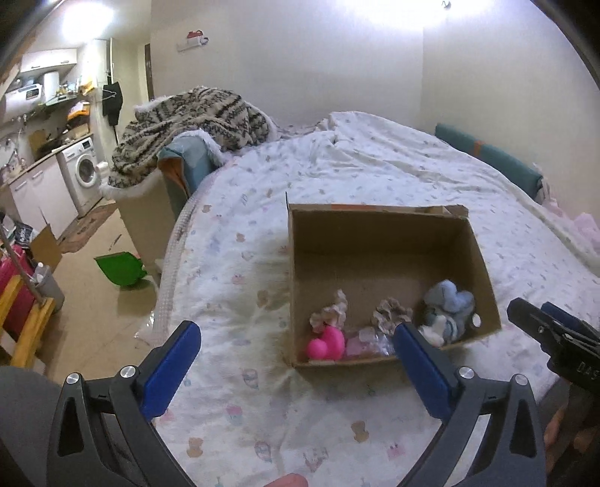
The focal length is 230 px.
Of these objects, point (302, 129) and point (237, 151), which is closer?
point (237, 151)

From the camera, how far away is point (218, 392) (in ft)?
0.786

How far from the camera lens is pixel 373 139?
116.0 cm

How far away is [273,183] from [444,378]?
0.651 metres

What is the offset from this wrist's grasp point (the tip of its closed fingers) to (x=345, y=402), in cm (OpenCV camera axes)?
(5.9, 14.5, 10.4)

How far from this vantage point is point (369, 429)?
20.6cm

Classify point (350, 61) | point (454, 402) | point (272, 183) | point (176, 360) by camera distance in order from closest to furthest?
point (454, 402), point (176, 360), point (272, 183), point (350, 61)

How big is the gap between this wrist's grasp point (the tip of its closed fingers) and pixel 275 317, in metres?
0.212

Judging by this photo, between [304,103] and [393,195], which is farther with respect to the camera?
[304,103]

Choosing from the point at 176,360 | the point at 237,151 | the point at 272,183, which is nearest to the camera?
the point at 176,360

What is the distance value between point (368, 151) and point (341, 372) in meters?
1.019

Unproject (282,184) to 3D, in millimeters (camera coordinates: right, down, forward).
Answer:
(-44, -217, 685)

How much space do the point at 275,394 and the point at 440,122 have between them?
196.7 centimetres

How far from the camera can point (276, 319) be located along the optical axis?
1.080 ft

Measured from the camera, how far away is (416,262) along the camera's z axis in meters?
0.367

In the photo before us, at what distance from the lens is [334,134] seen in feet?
3.578

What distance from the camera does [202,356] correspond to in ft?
0.867

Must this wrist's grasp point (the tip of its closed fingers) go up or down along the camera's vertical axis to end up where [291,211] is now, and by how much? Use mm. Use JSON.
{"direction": "up", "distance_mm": 89}

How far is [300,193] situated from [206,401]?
1.880 ft

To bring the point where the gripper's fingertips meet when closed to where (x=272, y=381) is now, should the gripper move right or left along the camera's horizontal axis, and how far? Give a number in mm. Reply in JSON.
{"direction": "left", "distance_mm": 30}

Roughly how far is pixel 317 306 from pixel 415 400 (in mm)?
197

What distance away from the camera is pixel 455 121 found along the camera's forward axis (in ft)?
3.814

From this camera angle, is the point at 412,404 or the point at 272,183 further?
the point at 272,183

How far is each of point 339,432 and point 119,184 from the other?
933mm

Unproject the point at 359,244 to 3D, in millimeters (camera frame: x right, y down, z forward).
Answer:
(97, -17, 352)

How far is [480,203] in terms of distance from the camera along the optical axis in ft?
2.130

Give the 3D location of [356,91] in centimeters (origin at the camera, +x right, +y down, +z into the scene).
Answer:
(45.0, -123.6, 138.2)
